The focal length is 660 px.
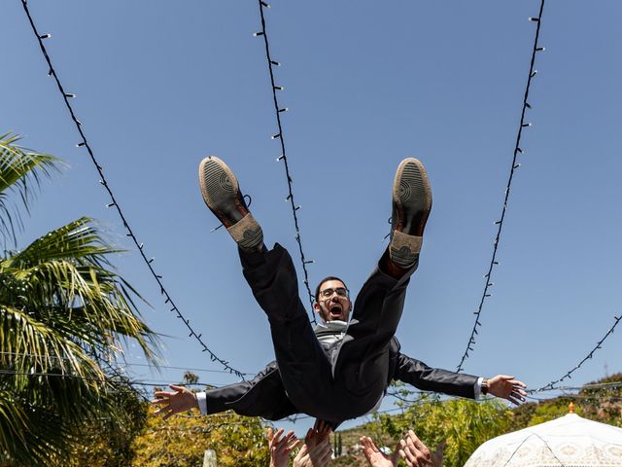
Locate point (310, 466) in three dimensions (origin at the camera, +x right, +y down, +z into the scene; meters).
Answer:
(0.00, 1.16, 3.30)

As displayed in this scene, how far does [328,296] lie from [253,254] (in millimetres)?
1316

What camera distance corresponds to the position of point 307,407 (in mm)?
3523

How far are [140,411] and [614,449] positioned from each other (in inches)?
279

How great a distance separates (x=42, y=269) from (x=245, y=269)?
3.40 metres

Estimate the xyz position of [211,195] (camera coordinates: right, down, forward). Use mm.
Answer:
(-444, -171, 2963)

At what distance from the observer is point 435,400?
35.9 ft

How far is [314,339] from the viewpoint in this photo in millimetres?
3408

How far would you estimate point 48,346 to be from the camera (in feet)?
17.4

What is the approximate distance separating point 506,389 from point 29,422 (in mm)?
3697

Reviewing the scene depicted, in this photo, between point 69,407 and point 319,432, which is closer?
point 319,432

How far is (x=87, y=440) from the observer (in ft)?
20.2

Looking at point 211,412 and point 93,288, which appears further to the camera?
point 93,288

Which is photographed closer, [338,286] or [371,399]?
[371,399]

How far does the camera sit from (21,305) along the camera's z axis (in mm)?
5562

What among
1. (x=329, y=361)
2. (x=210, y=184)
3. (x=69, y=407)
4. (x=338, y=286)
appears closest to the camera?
(x=210, y=184)

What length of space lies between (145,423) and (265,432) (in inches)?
88.6

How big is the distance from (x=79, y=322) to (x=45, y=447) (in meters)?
1.05

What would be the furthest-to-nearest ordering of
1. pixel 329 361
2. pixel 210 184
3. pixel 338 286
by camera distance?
pixel 338 286, pixel 329 361, pixel 210 184

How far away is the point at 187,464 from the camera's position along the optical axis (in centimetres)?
1230

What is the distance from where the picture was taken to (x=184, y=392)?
3795 millimetres

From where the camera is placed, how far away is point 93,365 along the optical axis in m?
5.39

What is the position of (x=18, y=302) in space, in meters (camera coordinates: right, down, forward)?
(-2.44, 0.57, 5.55)
